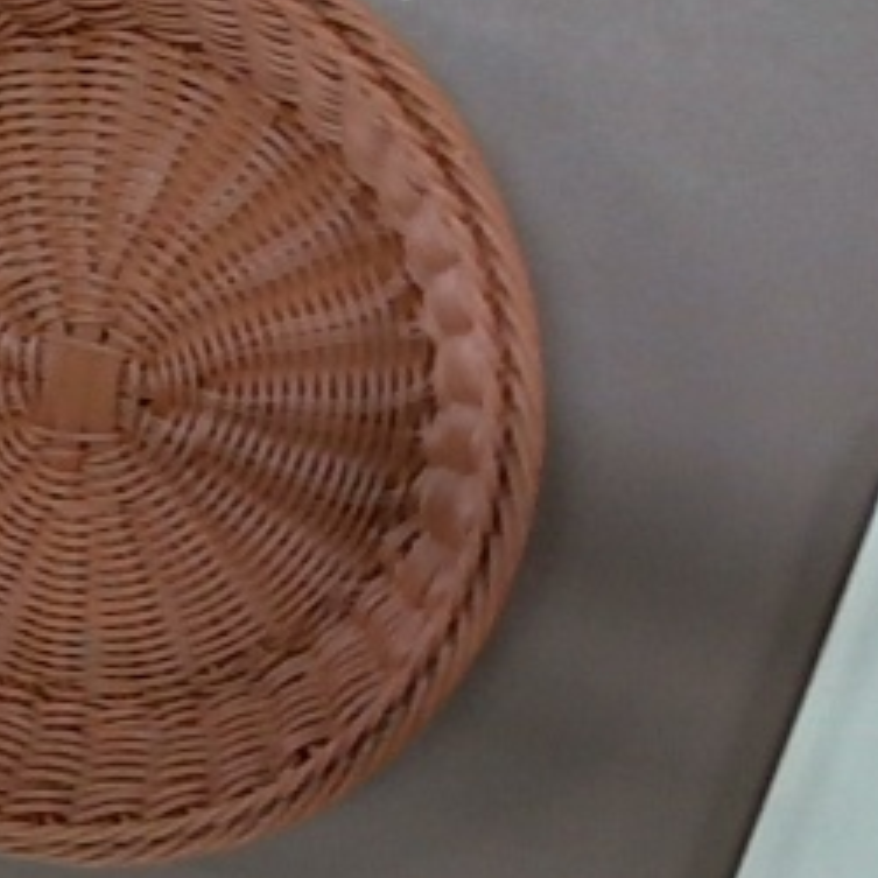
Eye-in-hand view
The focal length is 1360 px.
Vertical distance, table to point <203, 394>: 1.5 cm.
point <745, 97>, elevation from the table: 0.0 cm.
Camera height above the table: 43.6 cm.
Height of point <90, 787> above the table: 3.7 cm.
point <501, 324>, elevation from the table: 5.7 cm.
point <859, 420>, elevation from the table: 0.0 cm.
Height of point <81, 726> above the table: 1.8 cm.
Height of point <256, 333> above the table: 1.6 cm.
